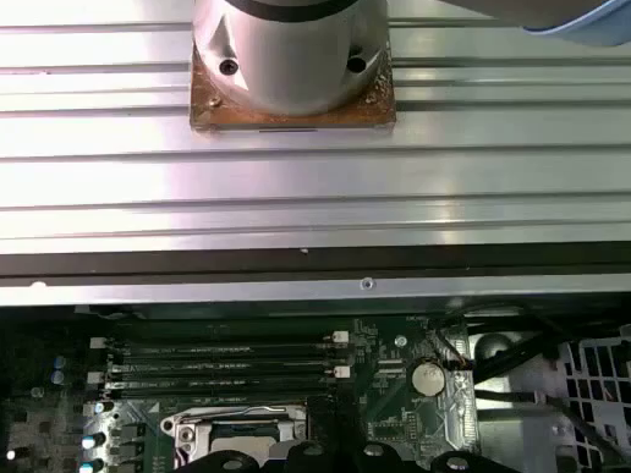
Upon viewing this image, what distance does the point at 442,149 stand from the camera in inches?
11.55

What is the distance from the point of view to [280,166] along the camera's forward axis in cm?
28.5

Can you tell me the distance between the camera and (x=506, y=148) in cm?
29.6

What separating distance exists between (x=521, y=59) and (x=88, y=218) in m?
0.284

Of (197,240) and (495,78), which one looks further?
(495,78)

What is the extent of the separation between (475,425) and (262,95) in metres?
0.230

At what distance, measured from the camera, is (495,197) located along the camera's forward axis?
0.934 feet

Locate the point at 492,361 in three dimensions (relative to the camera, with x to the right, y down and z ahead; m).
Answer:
(0.116, 0.082, 0.321)

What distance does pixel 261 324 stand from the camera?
0.307m

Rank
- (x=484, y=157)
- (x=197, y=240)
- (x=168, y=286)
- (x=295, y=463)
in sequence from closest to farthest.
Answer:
(x=295, y=463), (x=168, y=286), (x=197, y=240), (x=484, y=157)

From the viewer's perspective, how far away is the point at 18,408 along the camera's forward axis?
0.288m

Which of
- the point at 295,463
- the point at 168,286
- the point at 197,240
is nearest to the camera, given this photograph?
the point at 295,463

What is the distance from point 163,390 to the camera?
0.968 feet

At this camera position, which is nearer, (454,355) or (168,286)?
(168,286)

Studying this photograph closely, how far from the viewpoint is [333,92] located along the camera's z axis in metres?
0.263

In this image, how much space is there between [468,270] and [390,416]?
0.367 ft

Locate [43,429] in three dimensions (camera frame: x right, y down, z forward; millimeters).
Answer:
(-163, 116, 287)

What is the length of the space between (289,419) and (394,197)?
0.480 ft

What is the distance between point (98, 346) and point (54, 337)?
0.026 metres

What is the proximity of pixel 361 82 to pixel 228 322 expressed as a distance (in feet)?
0.546

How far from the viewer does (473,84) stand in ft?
0.999

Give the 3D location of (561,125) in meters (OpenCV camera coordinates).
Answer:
(0.153, -0.069, 0.301)

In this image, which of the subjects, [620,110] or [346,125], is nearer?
[346,125]
